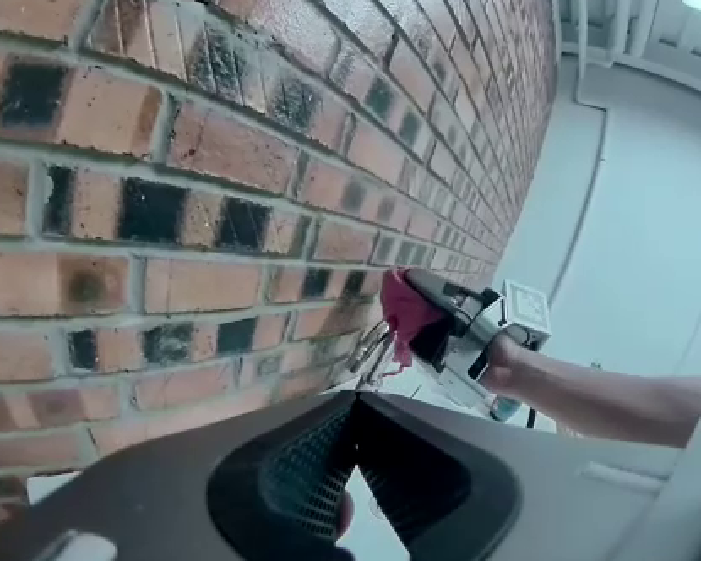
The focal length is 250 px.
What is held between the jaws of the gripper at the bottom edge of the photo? The gripper at the bottom edge doesn't appear to be holding anything between its jaws.
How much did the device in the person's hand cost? Can't tell from the photo.
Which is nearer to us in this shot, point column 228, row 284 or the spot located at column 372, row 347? Point column 228, row 284 is in front.
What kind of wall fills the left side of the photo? A brick wall.
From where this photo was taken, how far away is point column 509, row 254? 145.9cm from the camera.
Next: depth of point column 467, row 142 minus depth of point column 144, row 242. Roughly 29.9cm farther from the camera.
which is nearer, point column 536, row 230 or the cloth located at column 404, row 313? The cloth located at column 404, row 313 is closest.
